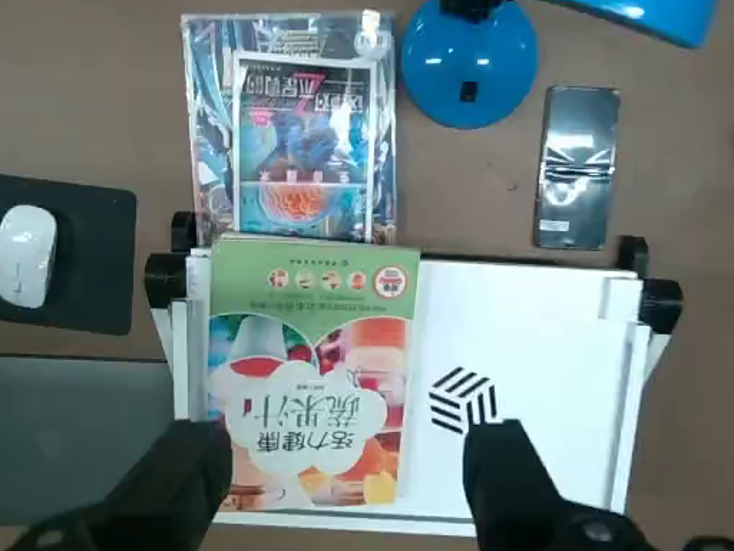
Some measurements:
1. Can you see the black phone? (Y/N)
Y
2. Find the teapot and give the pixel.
No teapot in view, so I can't say.
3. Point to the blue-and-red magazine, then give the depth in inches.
<296, 126>, 21.6 in
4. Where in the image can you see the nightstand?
This image doesn't seem to have a nightstand in it.
